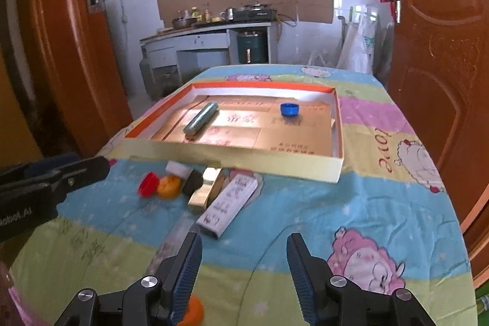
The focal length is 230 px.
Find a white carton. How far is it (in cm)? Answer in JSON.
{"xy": [229, 209], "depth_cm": 21.0}
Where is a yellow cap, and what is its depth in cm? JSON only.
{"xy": [169, 186], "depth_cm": 24.3}
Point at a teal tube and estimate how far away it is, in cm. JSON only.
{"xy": [201, 118], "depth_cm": 34.6}
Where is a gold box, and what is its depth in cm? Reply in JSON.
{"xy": [206, 190], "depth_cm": 22.7}
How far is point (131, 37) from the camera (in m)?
2.113
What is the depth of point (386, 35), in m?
1.157
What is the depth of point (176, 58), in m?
1.736
